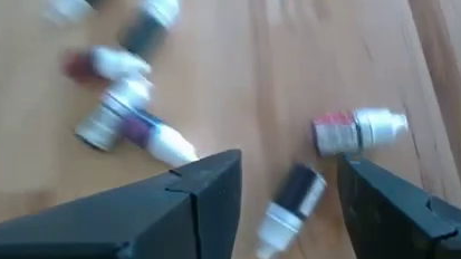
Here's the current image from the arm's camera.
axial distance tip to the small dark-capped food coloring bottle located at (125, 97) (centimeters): 10
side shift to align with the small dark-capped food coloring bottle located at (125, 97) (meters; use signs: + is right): -0.09
